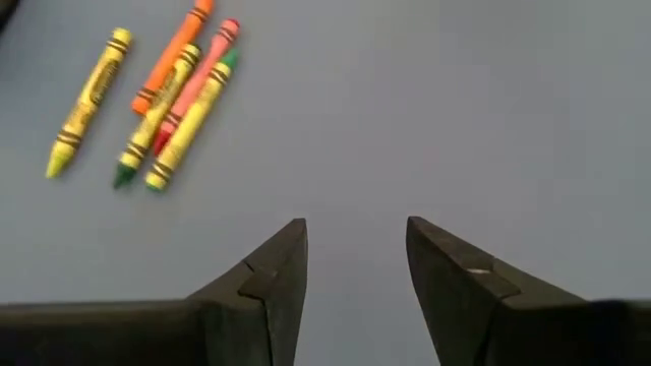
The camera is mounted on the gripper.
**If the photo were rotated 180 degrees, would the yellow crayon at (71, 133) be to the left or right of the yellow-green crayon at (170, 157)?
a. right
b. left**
a.

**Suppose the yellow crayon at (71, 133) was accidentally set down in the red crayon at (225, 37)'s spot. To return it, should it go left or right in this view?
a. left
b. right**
a.

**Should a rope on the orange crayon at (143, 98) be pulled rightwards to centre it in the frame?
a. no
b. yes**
b.

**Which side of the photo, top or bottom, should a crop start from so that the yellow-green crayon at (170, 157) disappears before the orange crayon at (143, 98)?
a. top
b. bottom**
b.

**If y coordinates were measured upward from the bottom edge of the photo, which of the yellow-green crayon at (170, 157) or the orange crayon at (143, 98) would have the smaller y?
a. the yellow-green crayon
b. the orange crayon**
a.

